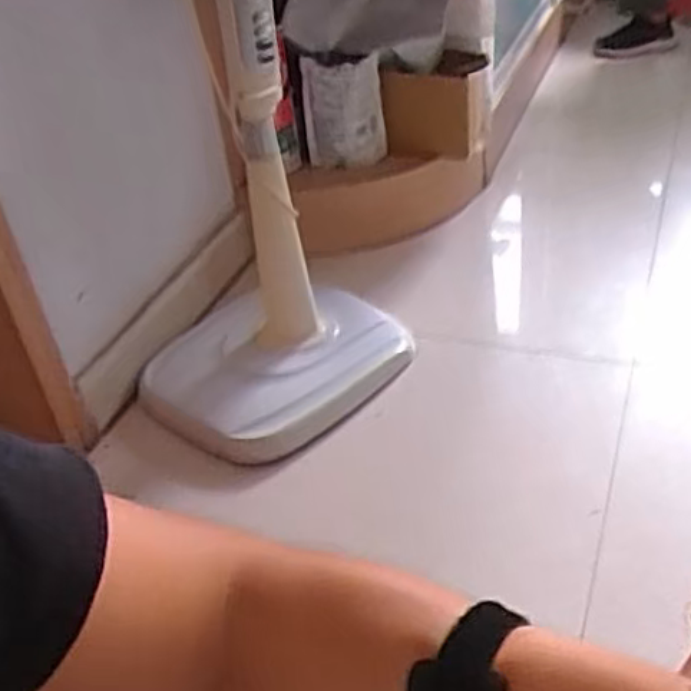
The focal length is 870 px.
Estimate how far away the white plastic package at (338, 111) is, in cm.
160.4
